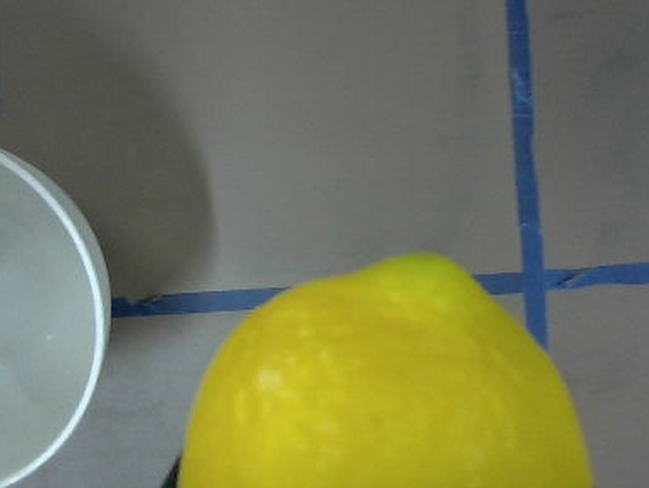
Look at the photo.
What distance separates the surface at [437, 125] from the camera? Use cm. about 35.4 cm
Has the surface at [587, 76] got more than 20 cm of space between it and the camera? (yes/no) yes
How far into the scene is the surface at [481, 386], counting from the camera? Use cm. about 13.0 cm
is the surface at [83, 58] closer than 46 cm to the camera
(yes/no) yes
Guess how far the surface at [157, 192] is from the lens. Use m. about 0.363 m
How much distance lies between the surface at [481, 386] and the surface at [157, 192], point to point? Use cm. about 26.0 cm
